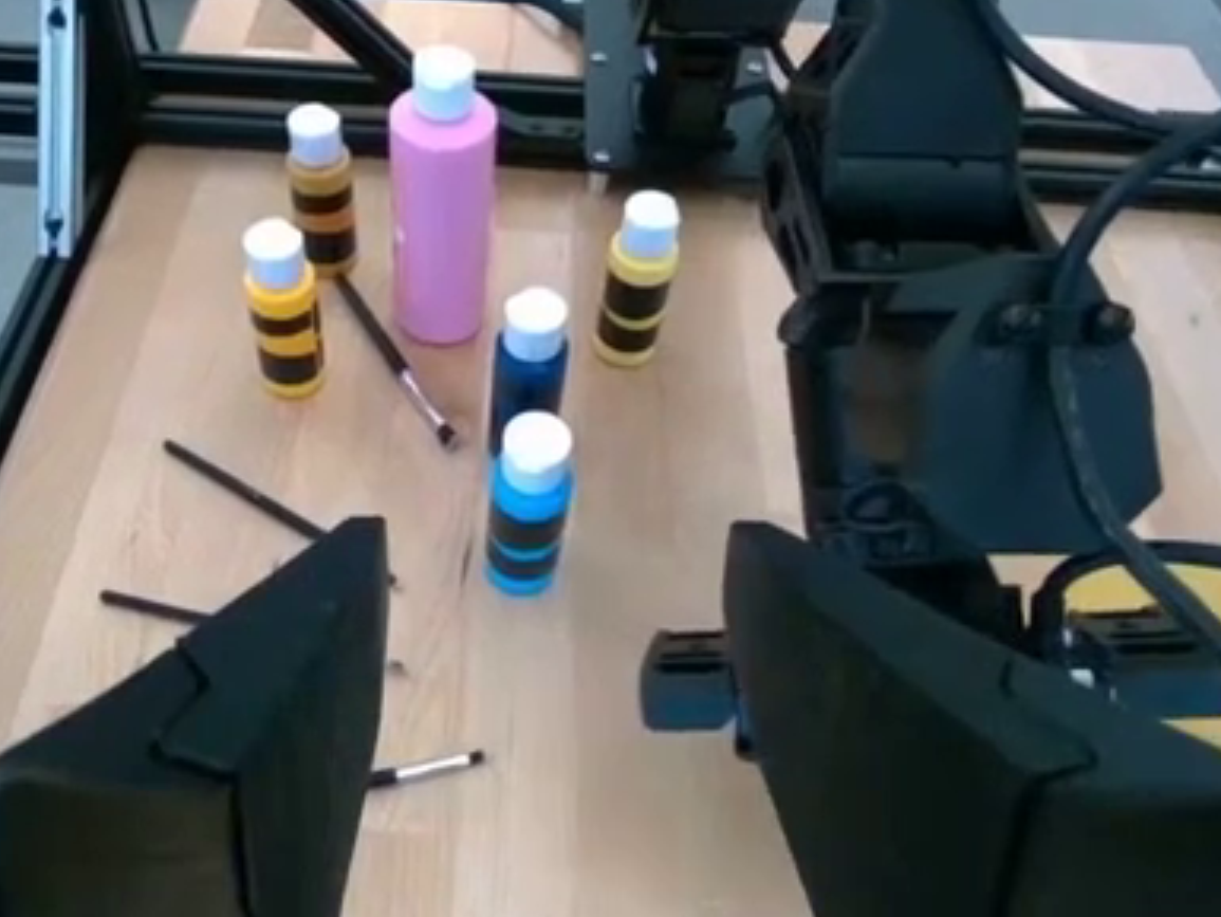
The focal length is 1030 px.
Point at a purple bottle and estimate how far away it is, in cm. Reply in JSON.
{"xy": [445, 115], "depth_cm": 46.0}
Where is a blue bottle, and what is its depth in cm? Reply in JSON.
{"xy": [534, 458], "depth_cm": 40.2}
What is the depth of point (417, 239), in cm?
50.7
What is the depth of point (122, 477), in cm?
50.6
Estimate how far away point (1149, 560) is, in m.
0.235
